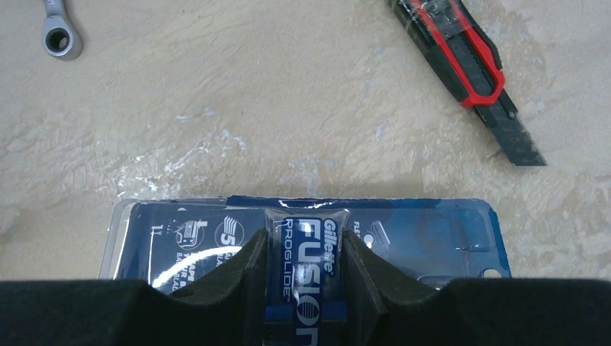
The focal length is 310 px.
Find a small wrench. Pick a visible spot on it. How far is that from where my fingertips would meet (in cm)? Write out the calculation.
Where the fingertips would meet: at (307, 232), depth: about 14.8 cm
Small wrench: at (62, 42), depth: about 20.6 cm
Forward = object depth - fingertip depth = 20.6 - 14.8 = 5.8 cm
Right of the fingertips: about -16.4 cm
Down from the fingertips: about -11.6 cm
Total distance = sqrt(forward^2 + right^2 + down^2) = sqrt(5.8^2 + (-16.4)^2 + (-11.6)^2) = 20.9 cm
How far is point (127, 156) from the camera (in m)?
0.202
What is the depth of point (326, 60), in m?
0.198
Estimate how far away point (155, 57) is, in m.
0.204
